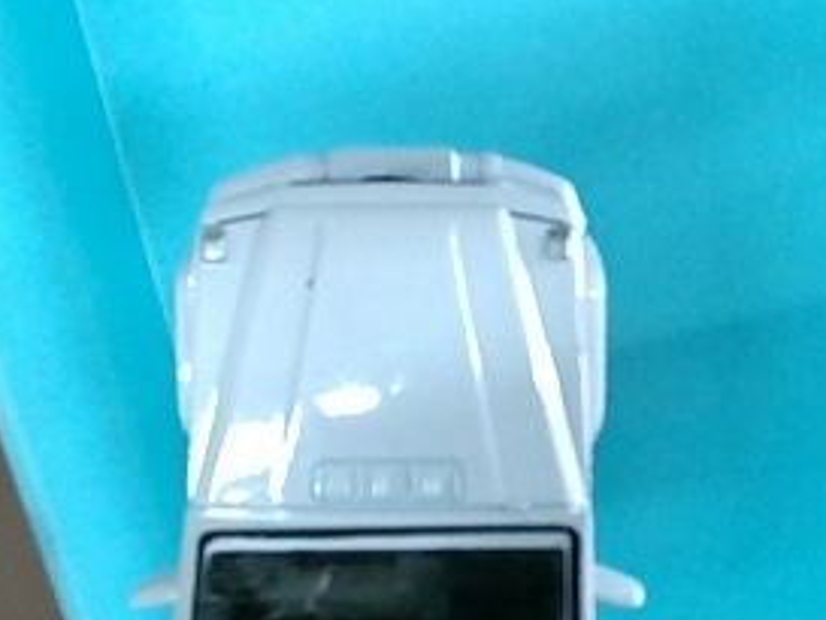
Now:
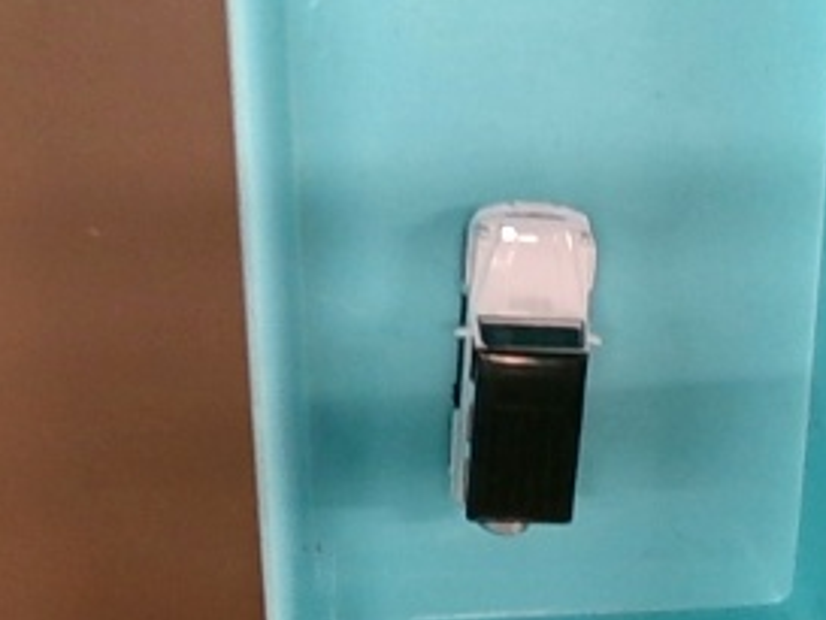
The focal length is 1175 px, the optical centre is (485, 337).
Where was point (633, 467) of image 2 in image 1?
[689, 447]
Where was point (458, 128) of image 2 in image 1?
out of view
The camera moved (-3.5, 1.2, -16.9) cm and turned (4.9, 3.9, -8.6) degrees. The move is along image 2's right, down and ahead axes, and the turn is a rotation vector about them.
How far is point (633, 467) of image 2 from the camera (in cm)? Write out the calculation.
Same point in image 1: (689, 447)
Lens distortion: small
With the camera's turn undone = (689, 447) rotated by (-4.9, -3.9, 8.6) degrees = (583, 571)
Disparity in y = 571 - 467 = 104 px
Pixels from centre = 571 - 337 = 234 px
Depth = (focal length * move down - pixels from centre * move ahead) / disparity = (1175 * 1.2 - 234 * (-16.9)) / 104 = (1410 - (-3954.6)) / 104 = 5364.6 / 104 = 51.6 cm
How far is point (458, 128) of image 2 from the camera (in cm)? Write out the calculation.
Same point in image 1: out of view, so can't triangulate
Depth by eye: about 46.6 cm
